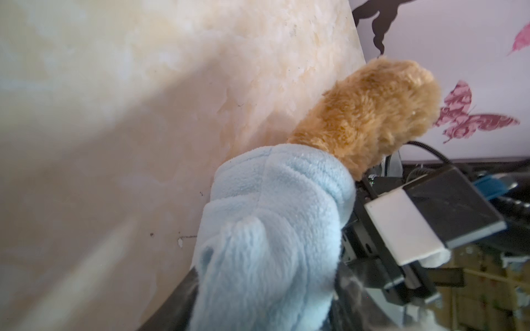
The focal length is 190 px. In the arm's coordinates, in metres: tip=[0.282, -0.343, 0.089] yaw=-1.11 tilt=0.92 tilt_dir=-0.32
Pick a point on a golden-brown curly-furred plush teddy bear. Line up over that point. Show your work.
Golden-brown curly-furred plush teddy bear: at (379, 108)
Going straight down, the gripper lands at: (266, 264)
Offset right in the picture: about 0.072 m
Offset up in the picture: about 0.086 m
Picture right, in the arm's axes = (cos(yaw), sin(yaw)) = (cos(-1.11), sin(-1.11)) = (0.445, -0.896)
Picture up, in the arm's axes = (-sin(yaw), cos(yaw)) = (0.896, 0.445)
Move = offset right * picture right + offset up * picture up = 0.072 * (0.445, -0.896) + 0.086 * (0.896, 0.445) = (0.109, -0.026) m
Goal = tip + move = (0.282, -0.343) + (0.109, -0.026) = (0.391, -0.369) m
Distance to move = sqrt(0.109^2 + (-0.026)^2) = 0.112 m
Lined up before moving (within 0.02 m)? 0.112 >= 0.02, so no
